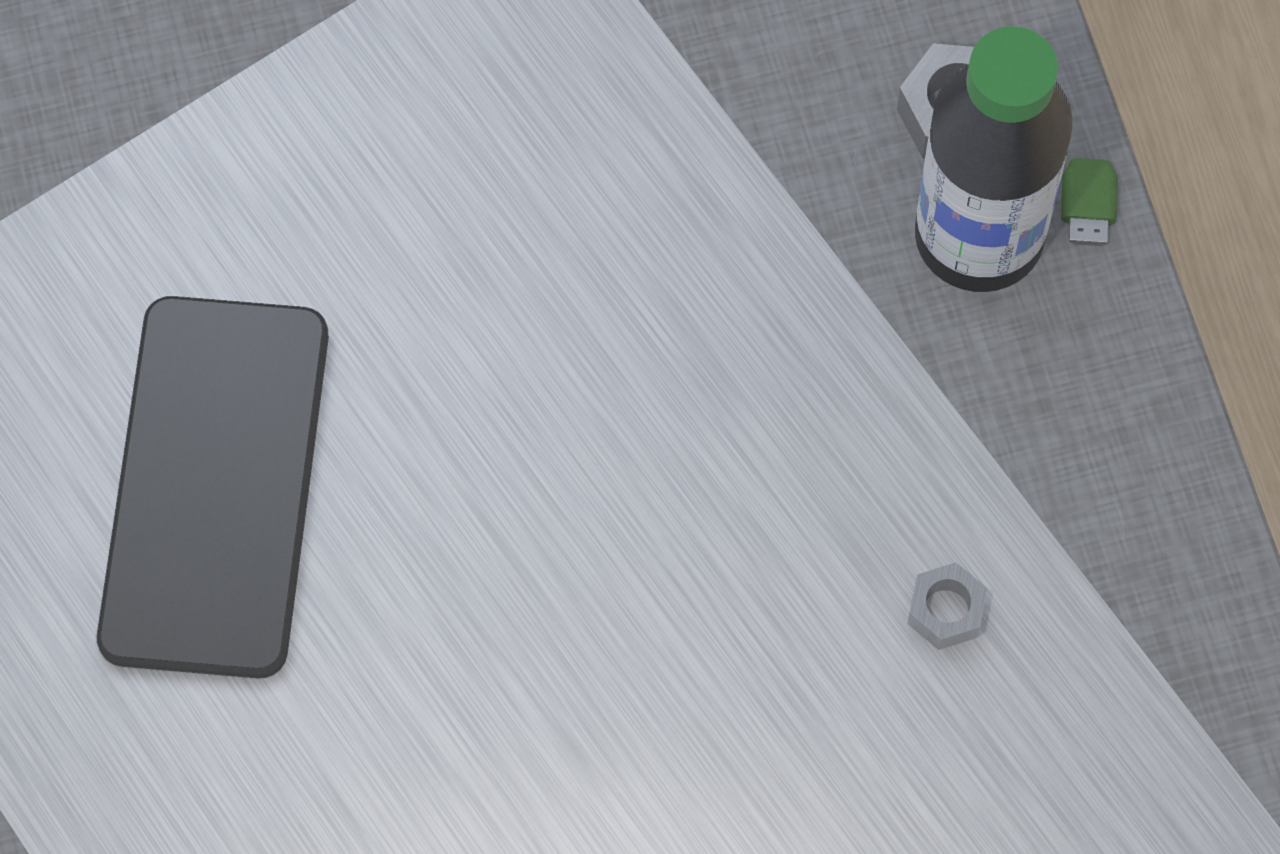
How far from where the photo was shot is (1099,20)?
227.6 centimetres

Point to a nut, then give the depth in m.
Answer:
[958,585], 1.310 m

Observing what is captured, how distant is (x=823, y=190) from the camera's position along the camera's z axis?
1374 mm

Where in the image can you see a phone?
[213, 487]

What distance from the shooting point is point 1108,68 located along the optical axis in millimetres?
2265

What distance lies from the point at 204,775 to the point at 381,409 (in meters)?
0.151

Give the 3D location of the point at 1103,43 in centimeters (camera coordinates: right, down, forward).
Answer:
(28.9, -23.9, 227.1)

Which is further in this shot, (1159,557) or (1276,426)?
(1276,426)

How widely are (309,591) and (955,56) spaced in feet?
1.033

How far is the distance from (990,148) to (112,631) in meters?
0.358

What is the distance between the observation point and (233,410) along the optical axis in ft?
4.385

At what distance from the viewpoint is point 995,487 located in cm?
133.3

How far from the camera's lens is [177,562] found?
1.317 metres

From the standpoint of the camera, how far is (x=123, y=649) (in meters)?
1.306

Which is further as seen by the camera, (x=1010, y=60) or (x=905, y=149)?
(x=905, y=149)

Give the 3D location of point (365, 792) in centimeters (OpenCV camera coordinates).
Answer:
(-9.8, 13.0, 129.5)

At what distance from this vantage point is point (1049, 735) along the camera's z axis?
1.300m

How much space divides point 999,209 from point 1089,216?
85mm
